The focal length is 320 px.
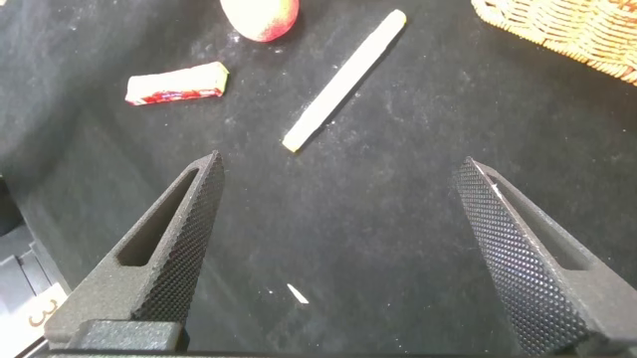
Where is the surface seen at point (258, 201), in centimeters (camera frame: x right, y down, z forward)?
(-5.4, 1.7, 29.9)

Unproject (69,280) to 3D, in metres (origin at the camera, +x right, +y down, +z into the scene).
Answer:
(-0.280, 0.112, 0.362)

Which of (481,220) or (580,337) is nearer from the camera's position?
(580,337)

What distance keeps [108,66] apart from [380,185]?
0.39 meters

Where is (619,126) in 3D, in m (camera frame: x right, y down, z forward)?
(0.205, -0.038, 0.216)

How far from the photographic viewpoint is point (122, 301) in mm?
74

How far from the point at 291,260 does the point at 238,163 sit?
0.11 metres

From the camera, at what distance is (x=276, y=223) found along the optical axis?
28.8cm

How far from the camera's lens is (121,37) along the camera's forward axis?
0.42m

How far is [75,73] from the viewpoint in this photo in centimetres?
43.4

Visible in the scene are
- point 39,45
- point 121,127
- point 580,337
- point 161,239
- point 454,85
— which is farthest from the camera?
point 39,45

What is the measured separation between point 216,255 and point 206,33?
24.9 centimetres

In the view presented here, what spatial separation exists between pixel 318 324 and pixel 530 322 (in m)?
0.20

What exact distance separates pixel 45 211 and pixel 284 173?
12.90 inches

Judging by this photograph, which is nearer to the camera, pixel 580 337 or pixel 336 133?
pixel 580 337

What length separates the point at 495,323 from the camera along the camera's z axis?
0.710 ft

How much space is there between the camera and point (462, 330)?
22.2 cm

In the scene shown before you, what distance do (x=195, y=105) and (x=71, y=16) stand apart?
0.30 meters

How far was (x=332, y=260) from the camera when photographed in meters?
0.26

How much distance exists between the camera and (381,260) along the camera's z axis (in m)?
0.25

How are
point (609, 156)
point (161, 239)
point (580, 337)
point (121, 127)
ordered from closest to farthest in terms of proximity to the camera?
point (580, 337) → point (161, 239) → point (609, 156) → point (121, 127)

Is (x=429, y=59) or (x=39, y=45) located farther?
(x=39, y=45)

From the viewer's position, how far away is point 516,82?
0.802ft
